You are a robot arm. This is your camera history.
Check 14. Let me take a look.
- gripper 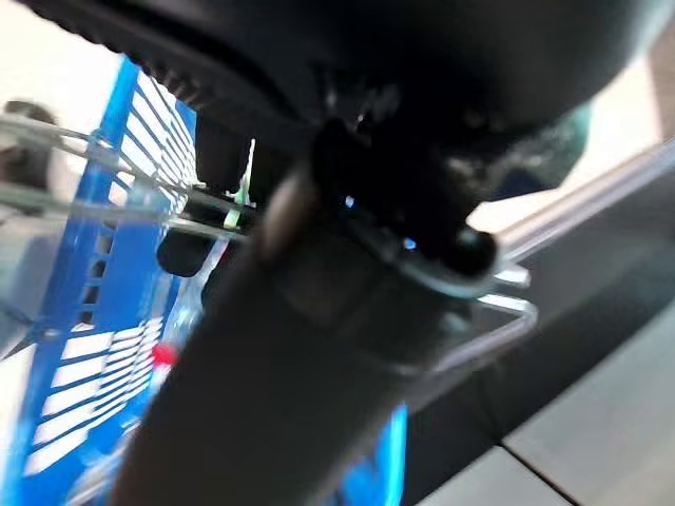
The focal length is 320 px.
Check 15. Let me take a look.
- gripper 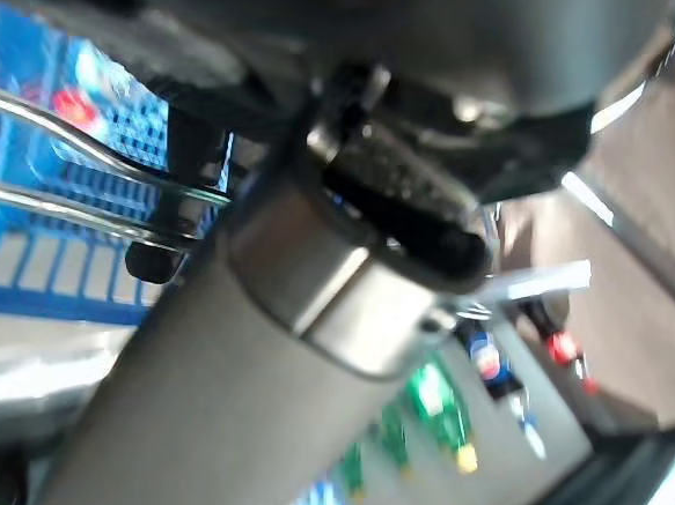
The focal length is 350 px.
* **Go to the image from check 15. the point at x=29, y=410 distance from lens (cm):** 32.7
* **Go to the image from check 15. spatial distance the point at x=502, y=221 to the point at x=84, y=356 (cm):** 135.7
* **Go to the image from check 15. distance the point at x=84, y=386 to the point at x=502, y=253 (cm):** 135.5
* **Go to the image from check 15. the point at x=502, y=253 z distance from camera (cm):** 135.4
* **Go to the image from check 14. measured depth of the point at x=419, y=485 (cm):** 53.3
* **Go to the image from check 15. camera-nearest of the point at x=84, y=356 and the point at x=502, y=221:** point at x=84, y=356
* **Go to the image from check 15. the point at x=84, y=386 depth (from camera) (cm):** 33.3
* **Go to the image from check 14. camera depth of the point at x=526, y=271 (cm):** 54.2
